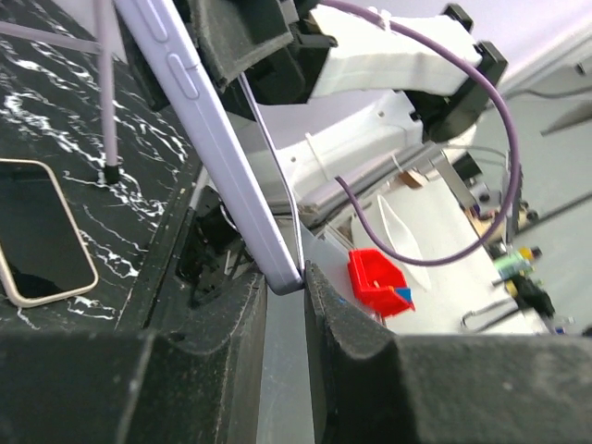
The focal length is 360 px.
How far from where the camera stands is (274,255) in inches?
4.78

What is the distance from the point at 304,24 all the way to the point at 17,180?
1.010 ft

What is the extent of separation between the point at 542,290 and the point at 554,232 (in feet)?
2.025

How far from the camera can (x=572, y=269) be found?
2.234 m

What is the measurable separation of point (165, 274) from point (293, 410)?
254 millimetres

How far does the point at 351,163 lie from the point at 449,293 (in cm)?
213.5

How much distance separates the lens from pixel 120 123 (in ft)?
1.737

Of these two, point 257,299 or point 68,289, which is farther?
point 68,289

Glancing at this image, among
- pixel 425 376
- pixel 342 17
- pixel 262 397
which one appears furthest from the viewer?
pixel 262 397

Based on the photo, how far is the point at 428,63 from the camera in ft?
1.108

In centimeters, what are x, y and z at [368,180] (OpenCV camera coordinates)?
(17.1, -9.5, 78.2)

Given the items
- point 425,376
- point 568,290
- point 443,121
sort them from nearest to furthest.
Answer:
point 425,376
point 443,121
point 568,290

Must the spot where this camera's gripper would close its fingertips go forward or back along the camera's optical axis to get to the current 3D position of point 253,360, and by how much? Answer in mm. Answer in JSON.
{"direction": "back", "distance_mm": 78}

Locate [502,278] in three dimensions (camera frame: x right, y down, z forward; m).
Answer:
(1.313, 0.331, 2.208)

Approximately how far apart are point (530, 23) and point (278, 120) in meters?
0.474

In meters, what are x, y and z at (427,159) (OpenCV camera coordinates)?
(0.287, -0.135, 0.747)

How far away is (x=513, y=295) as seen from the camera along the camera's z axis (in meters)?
2.101

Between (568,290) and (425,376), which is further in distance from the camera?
(568,290)

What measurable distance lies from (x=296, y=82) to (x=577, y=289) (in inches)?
102.70

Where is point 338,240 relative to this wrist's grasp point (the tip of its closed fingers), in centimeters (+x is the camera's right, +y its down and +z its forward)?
(12.9, 2.1, 79.5)

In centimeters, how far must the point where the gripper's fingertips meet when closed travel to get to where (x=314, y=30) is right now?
21.0

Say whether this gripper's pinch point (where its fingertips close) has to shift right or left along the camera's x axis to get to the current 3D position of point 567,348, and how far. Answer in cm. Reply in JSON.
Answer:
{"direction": "right", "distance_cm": 2.8}

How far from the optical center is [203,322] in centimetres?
8.3

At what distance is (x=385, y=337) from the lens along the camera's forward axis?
7.2cm

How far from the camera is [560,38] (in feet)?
2.050

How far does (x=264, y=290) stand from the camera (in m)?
0.113

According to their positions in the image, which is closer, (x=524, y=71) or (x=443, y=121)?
(x=443, y=121)
